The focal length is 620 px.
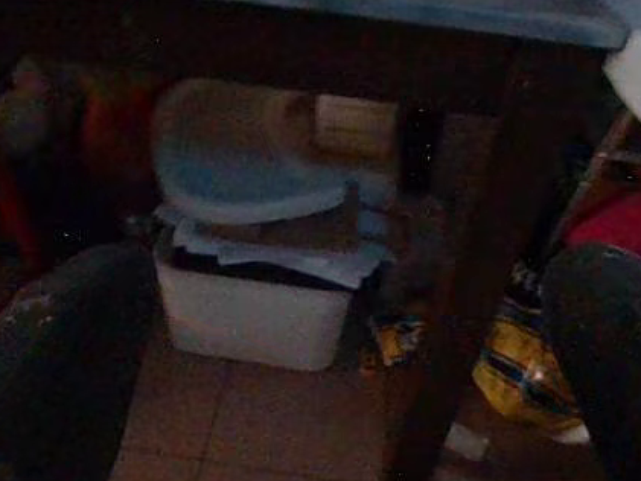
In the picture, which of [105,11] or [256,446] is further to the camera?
[256,446]

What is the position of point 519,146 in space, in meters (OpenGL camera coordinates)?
(0.163, 0.076, -0.506)

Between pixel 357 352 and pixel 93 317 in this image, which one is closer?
pixel 93 317

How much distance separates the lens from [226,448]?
88.6 cm

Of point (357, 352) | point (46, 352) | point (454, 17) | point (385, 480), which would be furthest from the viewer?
point (357, 352)

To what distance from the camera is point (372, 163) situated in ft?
3.441

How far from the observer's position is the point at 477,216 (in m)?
0.555

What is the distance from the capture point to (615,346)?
0.079 m

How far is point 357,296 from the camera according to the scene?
106.6 cm

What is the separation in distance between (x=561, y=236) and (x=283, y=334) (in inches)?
18.63

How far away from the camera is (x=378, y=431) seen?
0.929m

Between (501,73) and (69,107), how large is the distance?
0.888 meters

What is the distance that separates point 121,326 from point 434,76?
0.438 m

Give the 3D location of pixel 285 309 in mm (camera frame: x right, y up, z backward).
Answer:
(-52, -104, -933)

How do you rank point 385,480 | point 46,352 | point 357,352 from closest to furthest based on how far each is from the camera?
point 46,352, point 385,480, point 357,352

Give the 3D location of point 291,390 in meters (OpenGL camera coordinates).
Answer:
(-0.045, -0.234, -0.966)

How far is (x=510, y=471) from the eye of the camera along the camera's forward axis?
35.90 inches

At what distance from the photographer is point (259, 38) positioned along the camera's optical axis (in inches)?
18.32

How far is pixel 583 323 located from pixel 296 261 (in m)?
0.802

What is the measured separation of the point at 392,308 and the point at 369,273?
0.533ft

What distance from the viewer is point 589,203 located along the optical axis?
0.987 m

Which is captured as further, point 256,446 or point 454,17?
point 256,446
